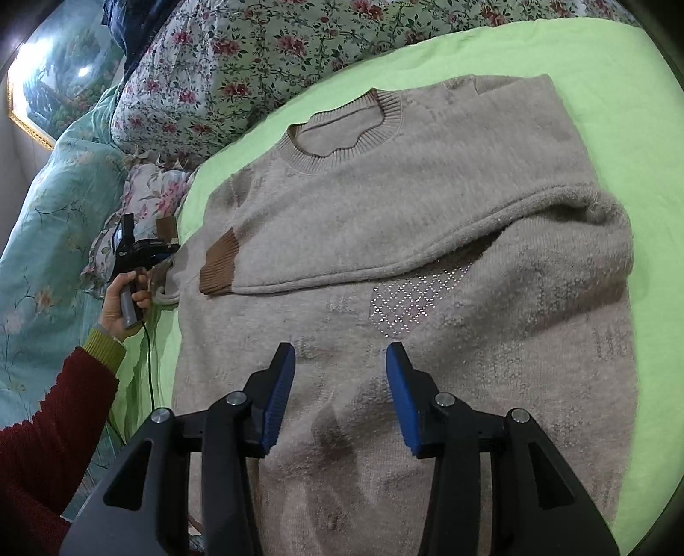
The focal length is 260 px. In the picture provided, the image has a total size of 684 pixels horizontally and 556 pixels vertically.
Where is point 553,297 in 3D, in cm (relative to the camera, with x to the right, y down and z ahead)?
(9.8, 0.6, 9.3)

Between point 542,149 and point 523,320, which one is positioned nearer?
point 523,320

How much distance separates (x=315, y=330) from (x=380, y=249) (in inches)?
3.05

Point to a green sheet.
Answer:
(619, 86)

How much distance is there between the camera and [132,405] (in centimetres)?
38.3

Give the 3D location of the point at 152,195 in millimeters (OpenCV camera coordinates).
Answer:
(-480, -227, 521)

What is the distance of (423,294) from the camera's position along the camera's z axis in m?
0.159

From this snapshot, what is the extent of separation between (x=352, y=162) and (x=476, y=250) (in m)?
0.159

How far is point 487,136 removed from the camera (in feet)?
0.529

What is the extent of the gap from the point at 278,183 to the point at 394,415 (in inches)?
11.53

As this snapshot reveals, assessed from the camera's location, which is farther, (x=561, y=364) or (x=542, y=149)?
(x=542, y=149)

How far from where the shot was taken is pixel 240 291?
275mm

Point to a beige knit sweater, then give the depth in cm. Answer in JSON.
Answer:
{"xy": [384, 205], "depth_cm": 20.4}

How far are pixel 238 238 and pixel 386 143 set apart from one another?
21.2cm

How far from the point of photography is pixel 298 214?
26.7 cm

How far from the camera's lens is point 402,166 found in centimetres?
20.7

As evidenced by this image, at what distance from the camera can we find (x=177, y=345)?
35.3 centimetres

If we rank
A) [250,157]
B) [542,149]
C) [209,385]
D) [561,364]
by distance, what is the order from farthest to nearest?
1. [250,157]
2. [209,385]
3. [542,149]
4. [561,364]

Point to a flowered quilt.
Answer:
(256, 56)

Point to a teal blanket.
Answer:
(46,223)

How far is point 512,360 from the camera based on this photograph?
0.340 feet
